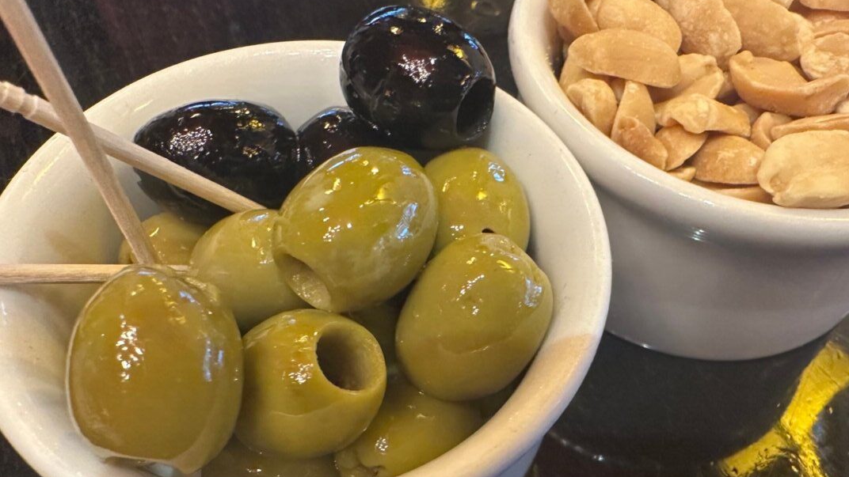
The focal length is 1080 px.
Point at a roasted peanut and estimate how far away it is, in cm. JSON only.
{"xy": [825, 168], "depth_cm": 13.7}
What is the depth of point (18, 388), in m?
0.111
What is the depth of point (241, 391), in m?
0.115
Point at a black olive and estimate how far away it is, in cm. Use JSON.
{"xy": [223, 153], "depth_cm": 13.1}
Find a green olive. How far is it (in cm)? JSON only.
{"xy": [156, 369], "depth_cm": 10.8}
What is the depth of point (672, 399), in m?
0.155
